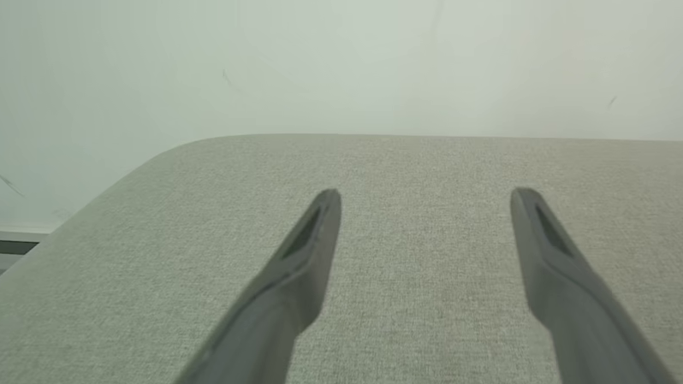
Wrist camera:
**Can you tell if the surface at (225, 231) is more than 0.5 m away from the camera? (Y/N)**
N.

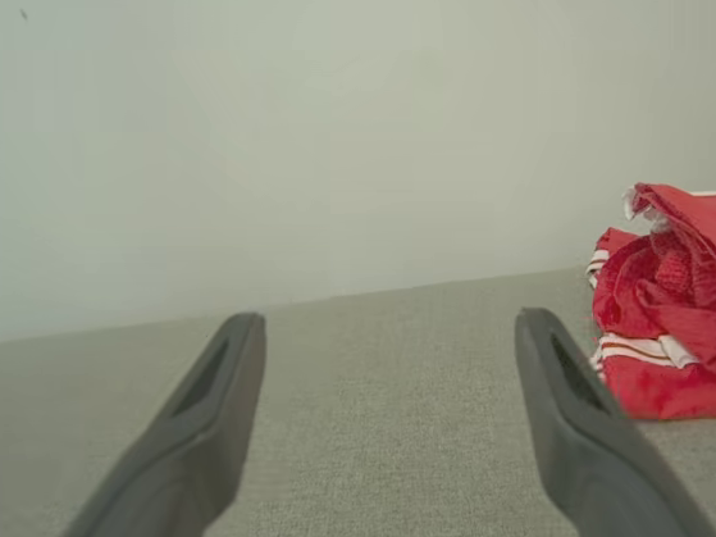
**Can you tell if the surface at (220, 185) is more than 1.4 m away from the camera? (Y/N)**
N.

